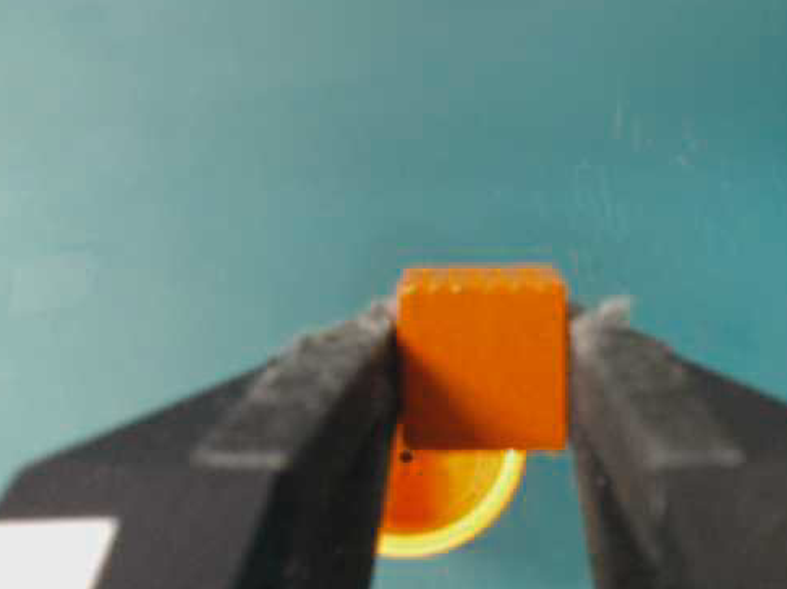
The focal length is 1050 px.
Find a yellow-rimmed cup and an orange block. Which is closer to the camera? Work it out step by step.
Yellow-rimmed cup: pixel (454, 502), depth ~ 27.8 cm
Orange block: pixel (481, 356), depth ~ 13.7 cm
Depths: 13.7 < 27.8
Closer: orange block
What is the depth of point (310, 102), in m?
0.333
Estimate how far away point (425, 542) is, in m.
0.251
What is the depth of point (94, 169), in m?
0.322
